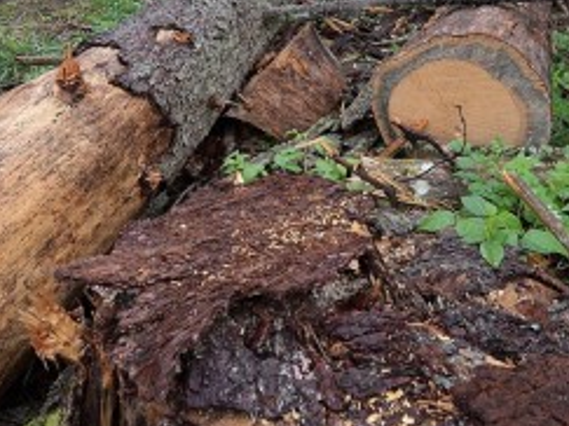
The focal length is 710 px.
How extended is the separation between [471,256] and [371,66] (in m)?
2.32

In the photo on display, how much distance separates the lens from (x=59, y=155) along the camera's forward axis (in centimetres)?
230

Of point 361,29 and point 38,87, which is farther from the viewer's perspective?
point 361,29

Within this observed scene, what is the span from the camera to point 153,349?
1449 mm

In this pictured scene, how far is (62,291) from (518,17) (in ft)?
7.69

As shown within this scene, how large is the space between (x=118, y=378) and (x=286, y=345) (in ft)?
1.11

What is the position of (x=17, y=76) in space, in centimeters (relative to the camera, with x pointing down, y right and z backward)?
(-82, -157, -429)

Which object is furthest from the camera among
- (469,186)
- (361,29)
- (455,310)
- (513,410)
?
(361,29)

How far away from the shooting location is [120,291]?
64.4 inches

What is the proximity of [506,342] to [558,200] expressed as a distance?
0.87 metres

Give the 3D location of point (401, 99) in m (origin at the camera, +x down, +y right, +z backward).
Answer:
(-0.50, 0.51, -3.04)

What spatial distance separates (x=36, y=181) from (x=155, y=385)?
41.3 inches

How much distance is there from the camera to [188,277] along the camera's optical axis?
1626 millimetres

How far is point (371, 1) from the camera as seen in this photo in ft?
10.3

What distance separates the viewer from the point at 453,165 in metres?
2.54

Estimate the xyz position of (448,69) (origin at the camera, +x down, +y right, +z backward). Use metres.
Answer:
(-0.61, 0.69, -2.90)

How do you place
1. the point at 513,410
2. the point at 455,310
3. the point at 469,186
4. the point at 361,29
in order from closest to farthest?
the point at 513,410 < the point at 455,310 < the point at 469,186 < the point at 361,29

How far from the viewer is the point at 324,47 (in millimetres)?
3669

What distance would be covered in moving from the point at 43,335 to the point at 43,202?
0.69 m

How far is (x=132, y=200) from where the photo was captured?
8.53 ft

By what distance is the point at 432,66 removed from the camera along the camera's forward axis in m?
2.91

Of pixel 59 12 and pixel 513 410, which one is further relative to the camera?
pixel 59 12

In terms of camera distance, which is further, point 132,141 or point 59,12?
point 59,12
